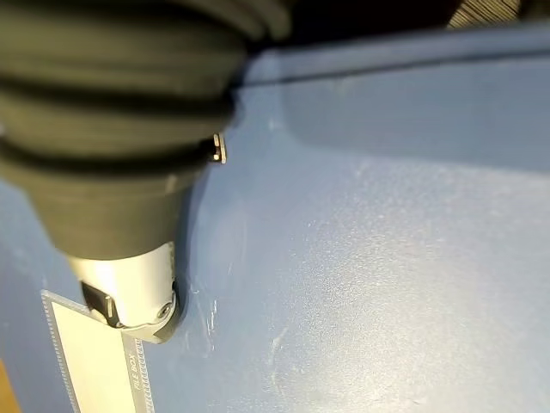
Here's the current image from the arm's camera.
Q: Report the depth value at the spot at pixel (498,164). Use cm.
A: 7.7
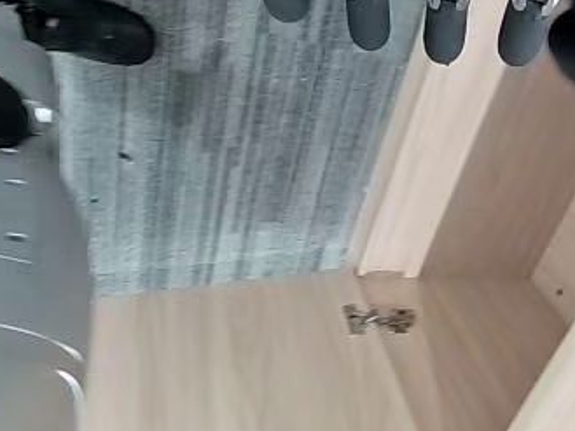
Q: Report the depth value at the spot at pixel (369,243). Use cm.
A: 79.8
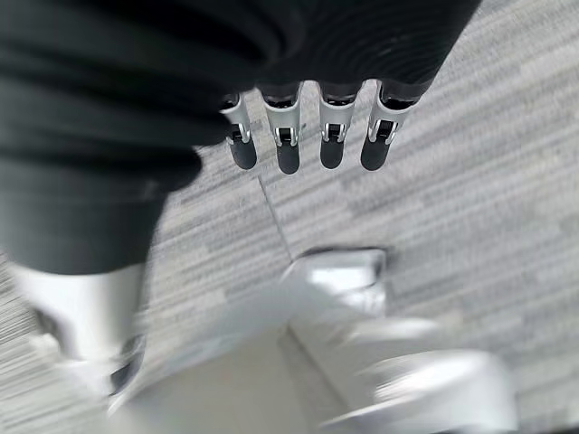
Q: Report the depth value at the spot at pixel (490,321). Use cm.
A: 51.2
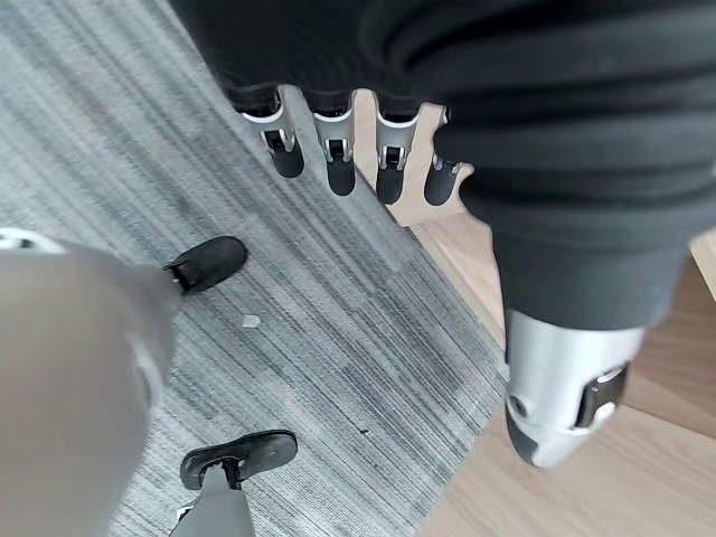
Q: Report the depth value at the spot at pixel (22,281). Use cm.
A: 18.9
